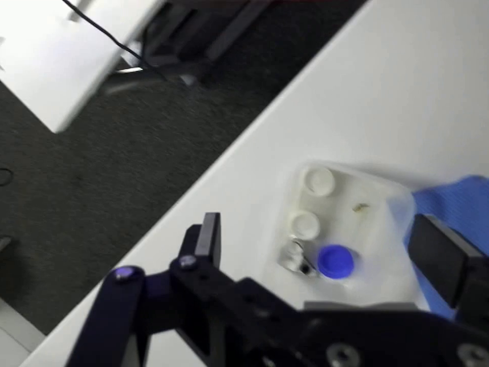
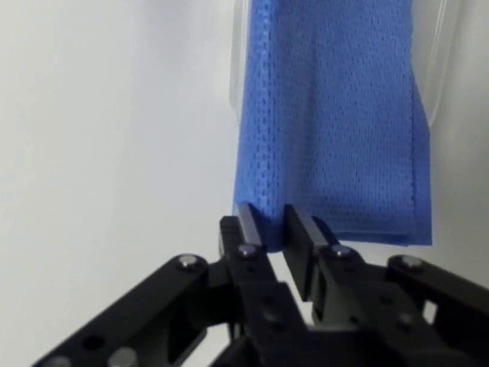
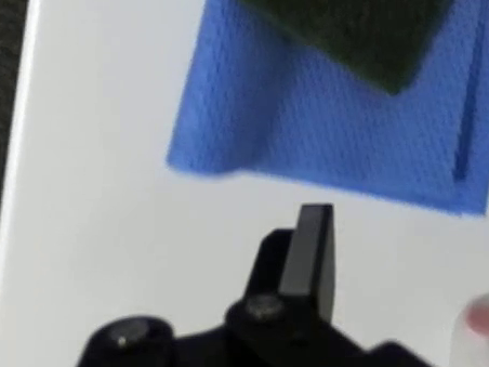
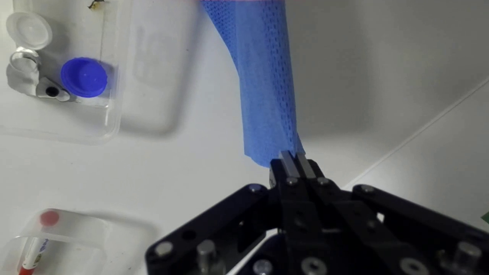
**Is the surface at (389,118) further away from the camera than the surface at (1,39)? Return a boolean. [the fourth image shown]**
True

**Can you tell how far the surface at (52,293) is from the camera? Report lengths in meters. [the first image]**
1.86 metres

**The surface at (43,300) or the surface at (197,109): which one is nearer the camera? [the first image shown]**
The surface at (197,109)

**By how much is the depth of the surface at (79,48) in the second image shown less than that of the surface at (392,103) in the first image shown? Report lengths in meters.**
0.14 metres

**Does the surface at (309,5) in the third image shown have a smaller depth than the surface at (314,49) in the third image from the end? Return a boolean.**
False

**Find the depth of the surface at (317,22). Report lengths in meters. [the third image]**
0.26 metres

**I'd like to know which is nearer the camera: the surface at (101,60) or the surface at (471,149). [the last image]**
The surface at (101,60)

